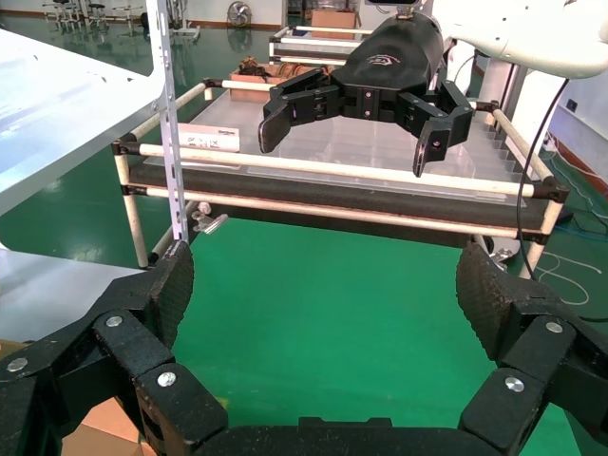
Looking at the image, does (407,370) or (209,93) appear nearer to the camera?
(407,370)

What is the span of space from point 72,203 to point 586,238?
2828mm

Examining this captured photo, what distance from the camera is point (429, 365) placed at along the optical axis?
1.828 feet

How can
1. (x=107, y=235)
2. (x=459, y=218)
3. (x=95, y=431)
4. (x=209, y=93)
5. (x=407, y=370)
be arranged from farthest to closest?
(x=107, y=235) > (x=209, y=93) > (x=459, y=218) > (x=407, y=370) > (x=95, y=431)

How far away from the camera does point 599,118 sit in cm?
263.4

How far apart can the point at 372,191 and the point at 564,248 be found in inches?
65.36

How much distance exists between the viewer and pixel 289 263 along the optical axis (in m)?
0.722

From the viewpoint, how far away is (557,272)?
1.968 m

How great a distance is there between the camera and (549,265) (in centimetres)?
201.3

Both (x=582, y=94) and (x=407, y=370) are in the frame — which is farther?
(x=582, y=94)

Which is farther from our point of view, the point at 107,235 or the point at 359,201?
the point at 107,235

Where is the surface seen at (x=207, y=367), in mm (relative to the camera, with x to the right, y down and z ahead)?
(-126, 182, 537)

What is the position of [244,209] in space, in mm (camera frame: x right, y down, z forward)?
(-148, -46, 1038)

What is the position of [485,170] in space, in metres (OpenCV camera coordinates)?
(0.480, -0.151, 1.087)

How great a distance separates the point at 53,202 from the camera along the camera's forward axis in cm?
228.9

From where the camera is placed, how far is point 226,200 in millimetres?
1019

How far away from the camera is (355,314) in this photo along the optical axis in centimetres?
62.9

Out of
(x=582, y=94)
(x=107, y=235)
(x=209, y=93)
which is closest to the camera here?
(x=209, y=93)

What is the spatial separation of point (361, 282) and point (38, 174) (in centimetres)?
48.0

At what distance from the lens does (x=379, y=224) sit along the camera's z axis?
999 millimetres

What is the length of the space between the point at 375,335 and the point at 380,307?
5.9cm

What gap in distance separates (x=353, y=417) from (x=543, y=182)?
0.713m

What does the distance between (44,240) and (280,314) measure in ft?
6.116
